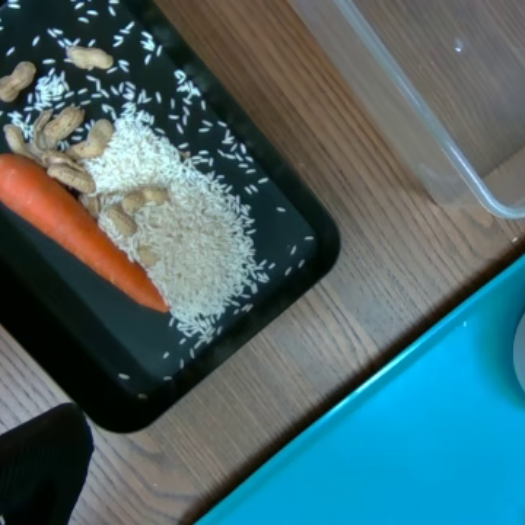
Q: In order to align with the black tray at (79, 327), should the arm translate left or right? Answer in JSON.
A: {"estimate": "left"}
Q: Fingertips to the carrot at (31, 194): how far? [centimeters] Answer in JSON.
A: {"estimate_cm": 26.0}
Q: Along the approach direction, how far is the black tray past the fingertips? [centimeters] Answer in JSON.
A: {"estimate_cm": 18.8}
